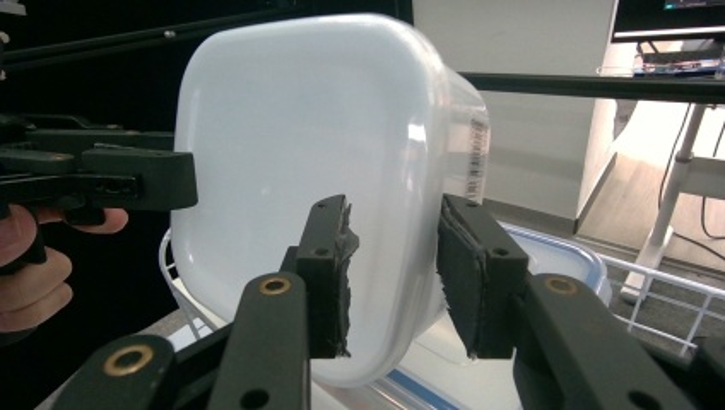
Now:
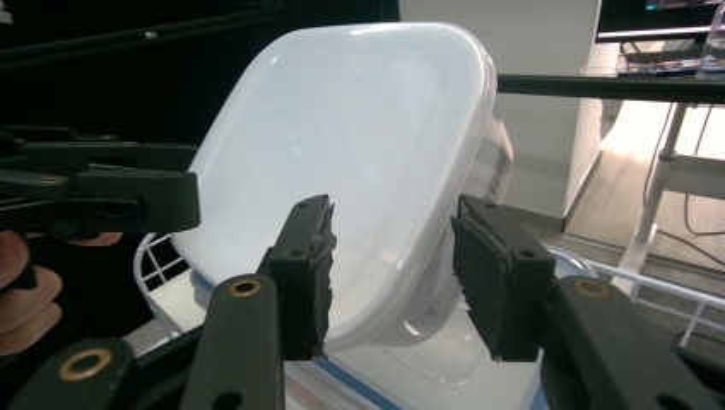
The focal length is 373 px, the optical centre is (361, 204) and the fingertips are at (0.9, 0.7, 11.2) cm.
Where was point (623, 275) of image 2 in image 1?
[633, 269]
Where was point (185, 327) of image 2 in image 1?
[210, 316]
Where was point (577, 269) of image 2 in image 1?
[588, 261]
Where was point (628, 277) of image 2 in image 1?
[638, 271]
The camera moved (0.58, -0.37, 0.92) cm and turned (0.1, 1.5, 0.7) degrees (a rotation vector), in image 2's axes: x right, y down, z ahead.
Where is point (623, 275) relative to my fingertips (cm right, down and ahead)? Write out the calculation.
In image 1: (633, 269)
Lens distortion: small
Corrected for the turn = (633, 269) rotated by (-0.1, -1.5, -0.7) degrees = (619, 265)
Parallax in y = 265 - 275 = -10 px
Pixels from centre = 265 - 204 = 61 px
Depth = (focal length · move down - pixels from centre · move ahead) / parallax = (373 · (-0.37) - 61 · 0.92) / (-10) = (-138.01 - 56.12) / (-10) = -194.13 / (-10) = 19.4 cm
Right of the camera = (x - centre x) · depth / focal length = (623 - 361) · 19.4 / 373 = 13.6 cm
Down from the camera = (y - centre y) · depth / focal length = (275 - 204) · 19.4 / 373 = 3.7 cm
Offset = (right, down, depth) - fingertips = (13.6, 3.7, 19.4) - (0.9, 0.7, 11.2) = (12.7, 3.0, 8.2) cm
Between the fingers? no
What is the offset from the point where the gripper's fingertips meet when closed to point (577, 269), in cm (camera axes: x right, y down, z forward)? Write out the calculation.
In image 1: (588, 261)
Lens distortion: small
Corrected for the turn = (588, 261) rotated by (-0.1, -1.5, -0.7) degrees = (576, 258)
Parallax in y = 258 - 269 = -11 px
Pixels from centre = 258 - 204 = 54 px
Depth = (focal length · move down - pixels from centre · move ahead) / parallax = (373 · (-0.37) - 54 · 0.92) / (-11) = (-138.01 - 49.68) / (-11) = -187.69 / (-11) = 17.1 cm
Right of the camera = (x - centre x) · depth / focal length = (577 - 361) · 17.1 / 373 = 9.9 cm
Down from the camera = (y - centre y) · depth / focal length = (269 - 204) · 17.1 / 373 = 3.0 cm
Offset = (right, down, depth) - fingertips = (9.9, 3.0, 17.1) - (0.9, 0.7, 11.2) = (9.0, 2.3, 5.9) cm
Between the fingers? no
